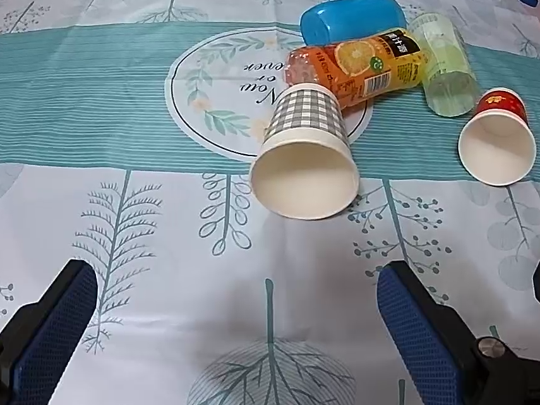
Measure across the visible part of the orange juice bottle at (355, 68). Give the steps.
True size ~ 5.4 cm
Endpoints: (350, 40), (363, 102)
Size in the image = sqrt((363 - 350)**2 + (102 - 40)**2) = 63 px
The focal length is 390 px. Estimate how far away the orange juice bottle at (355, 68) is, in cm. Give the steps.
Distance = focal length * true size / size in the image = 390 * 5.4 / 63 = 33.4 cm
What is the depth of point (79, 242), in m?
0.264
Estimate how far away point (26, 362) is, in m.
0.068
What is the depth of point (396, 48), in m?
0.319
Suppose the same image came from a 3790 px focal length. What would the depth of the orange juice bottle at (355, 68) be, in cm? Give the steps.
Distance = focal length * true size / size in the image = 3790 * 5.4 / 63 = 324.9 cm
